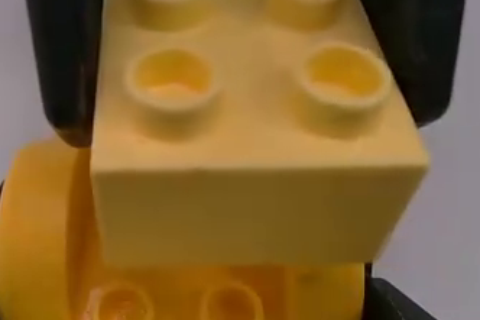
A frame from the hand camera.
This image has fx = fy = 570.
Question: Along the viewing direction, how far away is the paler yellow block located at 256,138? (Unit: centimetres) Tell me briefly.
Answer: It's 5.7 cm away.

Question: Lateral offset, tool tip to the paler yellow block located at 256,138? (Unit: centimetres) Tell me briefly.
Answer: Close to 0.8 cm to the right.

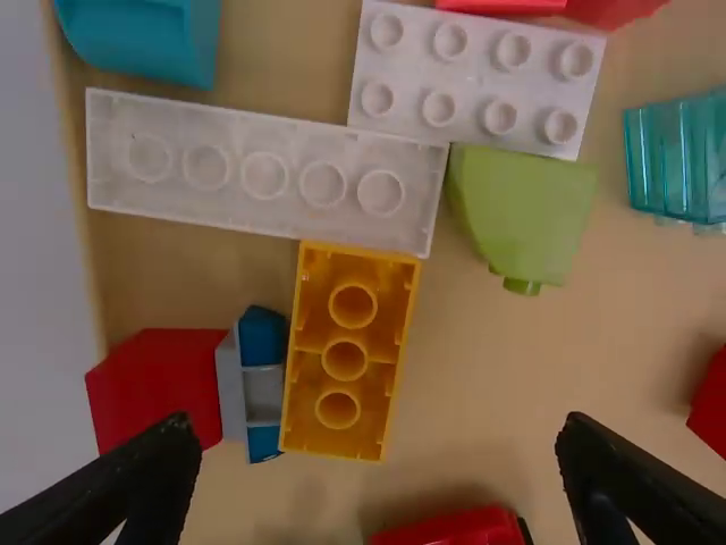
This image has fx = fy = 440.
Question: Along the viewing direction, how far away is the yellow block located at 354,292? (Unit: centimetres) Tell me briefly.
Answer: It's 12.7 cm away.

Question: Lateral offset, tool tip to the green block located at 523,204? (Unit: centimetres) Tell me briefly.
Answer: Close to 3.5 cm to the right.

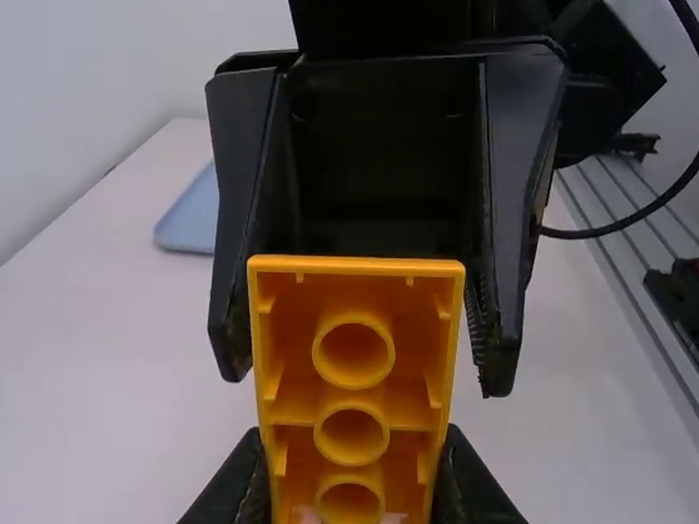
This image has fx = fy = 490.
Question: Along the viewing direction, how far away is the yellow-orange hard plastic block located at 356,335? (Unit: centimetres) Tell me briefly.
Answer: It's 8.4 cm away.

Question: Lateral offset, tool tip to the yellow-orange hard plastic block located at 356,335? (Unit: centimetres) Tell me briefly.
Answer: Close to 0.3 cm to the right.

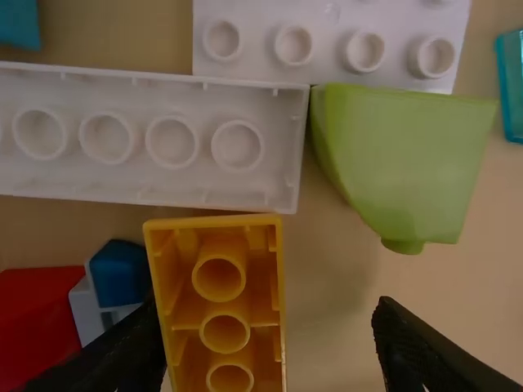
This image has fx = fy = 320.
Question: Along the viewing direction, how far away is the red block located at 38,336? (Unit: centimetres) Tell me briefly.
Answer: It's 8.5 cm away.

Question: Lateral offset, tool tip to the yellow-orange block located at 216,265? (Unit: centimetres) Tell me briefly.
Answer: Close to 1.4 cm to the left.

